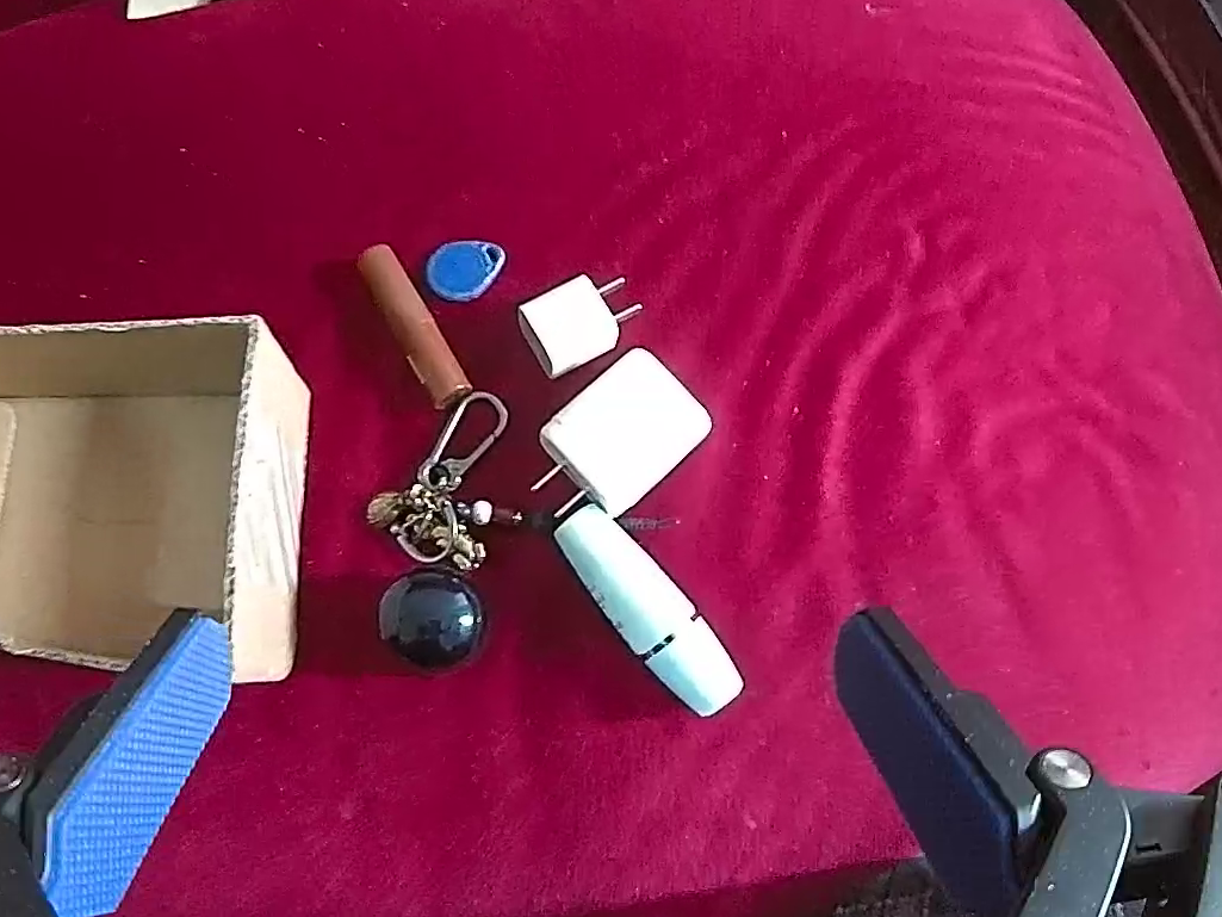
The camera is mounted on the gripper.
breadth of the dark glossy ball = 35 mm.
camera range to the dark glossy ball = 232 mm.
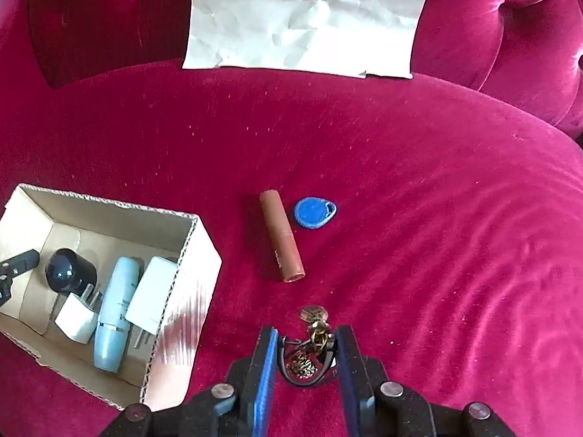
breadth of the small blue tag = 30 mm.
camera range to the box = 185 mm.
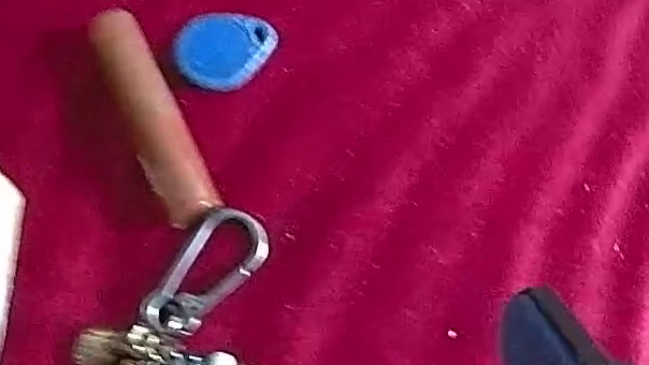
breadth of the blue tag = 34 mm.
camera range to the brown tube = 197 mm.
